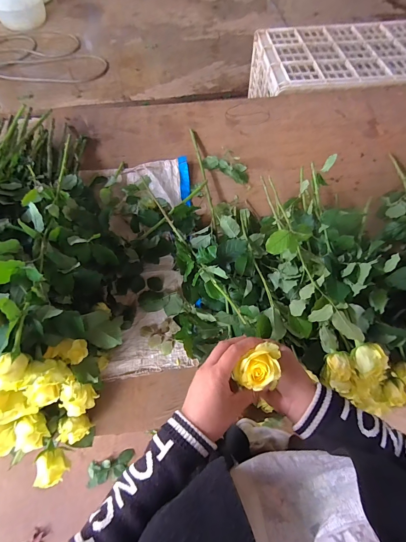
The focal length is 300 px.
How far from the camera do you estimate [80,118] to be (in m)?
0.93

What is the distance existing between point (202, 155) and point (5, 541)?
1.51 metres

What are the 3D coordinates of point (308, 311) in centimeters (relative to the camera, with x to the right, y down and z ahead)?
(18.1, 7.0, 51.8)

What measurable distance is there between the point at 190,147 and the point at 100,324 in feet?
1.94

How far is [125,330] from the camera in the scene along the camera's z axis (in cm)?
62.4

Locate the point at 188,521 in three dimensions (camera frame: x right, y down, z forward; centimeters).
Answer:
(-1.1, 18.9, 22.6)

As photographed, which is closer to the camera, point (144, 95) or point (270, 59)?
point (270, 59)

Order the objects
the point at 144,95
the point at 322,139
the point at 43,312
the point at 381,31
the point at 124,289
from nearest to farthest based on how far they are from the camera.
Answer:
the point at 43,312 → the point at 124,289 → the point at 322,139 → the point at 381,31 → the point at 144,95

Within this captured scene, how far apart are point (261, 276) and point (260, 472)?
36.5 cm

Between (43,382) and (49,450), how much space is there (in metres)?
0.19

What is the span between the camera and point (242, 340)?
350 millimetres

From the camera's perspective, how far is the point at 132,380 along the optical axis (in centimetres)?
58.8

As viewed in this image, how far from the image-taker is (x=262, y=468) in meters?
0.31

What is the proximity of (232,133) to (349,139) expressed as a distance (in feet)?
1.12

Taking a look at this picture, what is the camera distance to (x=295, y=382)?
0.35 metres

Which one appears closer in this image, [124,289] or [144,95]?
[124,289]

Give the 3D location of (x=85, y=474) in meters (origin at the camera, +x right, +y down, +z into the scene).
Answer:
(-0.455, 0.789, 1.167)

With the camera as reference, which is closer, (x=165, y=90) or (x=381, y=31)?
(x=381, y=31)

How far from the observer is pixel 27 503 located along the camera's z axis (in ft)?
3.68

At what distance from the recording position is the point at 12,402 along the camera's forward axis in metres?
0.40

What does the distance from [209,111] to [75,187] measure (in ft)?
1.72

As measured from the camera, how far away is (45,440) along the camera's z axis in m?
0.51

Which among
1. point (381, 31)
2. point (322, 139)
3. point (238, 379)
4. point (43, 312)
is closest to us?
point (238, 379)
